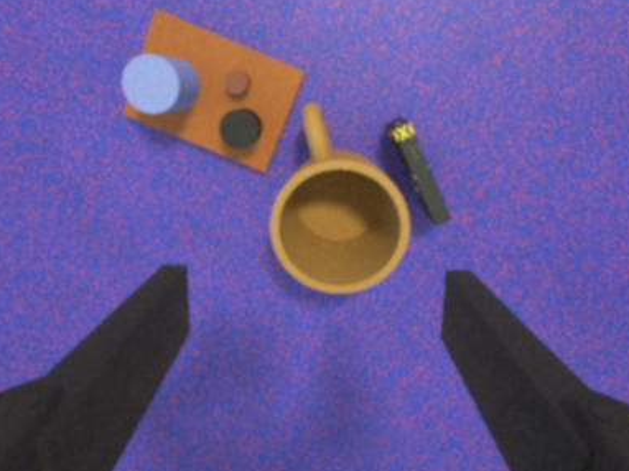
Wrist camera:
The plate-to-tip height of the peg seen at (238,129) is 1.8 cm.
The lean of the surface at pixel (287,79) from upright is 90 deg.
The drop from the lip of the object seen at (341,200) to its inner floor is 6.3 cm.
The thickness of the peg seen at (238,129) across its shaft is 2.4 cm.
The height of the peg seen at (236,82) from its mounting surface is 1.0 cm.
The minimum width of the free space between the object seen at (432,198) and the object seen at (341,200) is 1.3 cm.
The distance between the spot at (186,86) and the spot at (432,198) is 15.4 cm.
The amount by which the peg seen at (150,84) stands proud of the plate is 4.0 cm.
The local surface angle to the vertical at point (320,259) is 3 deg.
